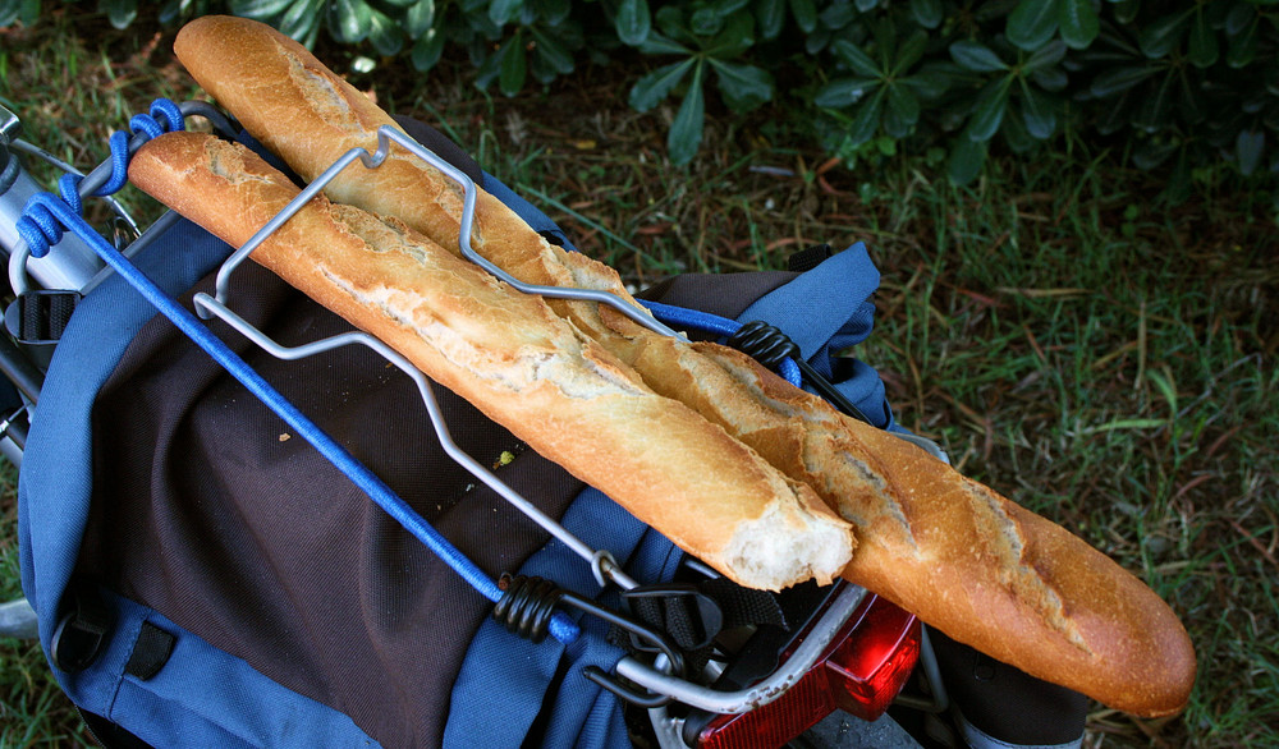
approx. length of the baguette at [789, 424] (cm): 50.4
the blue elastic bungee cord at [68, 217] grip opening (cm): 0.8
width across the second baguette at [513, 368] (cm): 5.2
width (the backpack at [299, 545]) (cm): 31.0
